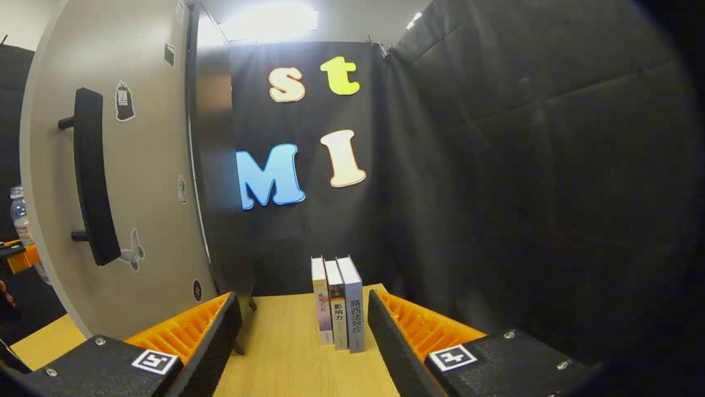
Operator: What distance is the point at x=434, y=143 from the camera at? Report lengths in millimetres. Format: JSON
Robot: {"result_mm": 1007}
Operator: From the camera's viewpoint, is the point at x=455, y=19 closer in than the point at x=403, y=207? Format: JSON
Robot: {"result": true}
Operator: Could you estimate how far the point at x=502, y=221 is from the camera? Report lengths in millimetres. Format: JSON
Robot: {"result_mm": 739}
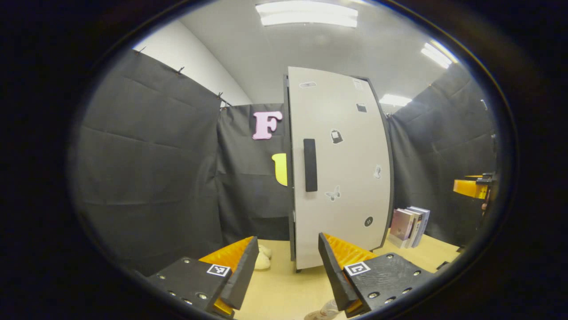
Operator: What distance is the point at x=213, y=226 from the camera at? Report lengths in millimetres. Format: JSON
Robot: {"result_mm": 973}
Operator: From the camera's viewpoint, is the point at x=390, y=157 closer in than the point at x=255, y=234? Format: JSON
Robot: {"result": true}
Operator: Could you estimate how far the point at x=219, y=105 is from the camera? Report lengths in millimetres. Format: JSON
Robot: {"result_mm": 1337}
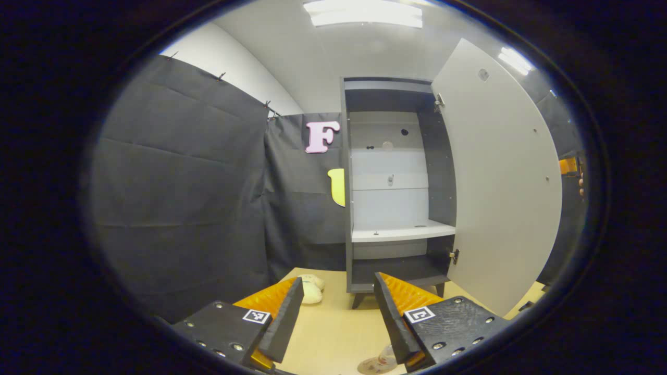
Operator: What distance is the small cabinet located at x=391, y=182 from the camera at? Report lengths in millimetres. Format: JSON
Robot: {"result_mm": 761}
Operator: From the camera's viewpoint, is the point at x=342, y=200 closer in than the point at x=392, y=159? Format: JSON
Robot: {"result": false}
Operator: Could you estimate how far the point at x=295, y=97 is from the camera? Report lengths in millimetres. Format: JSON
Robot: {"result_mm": 2762}
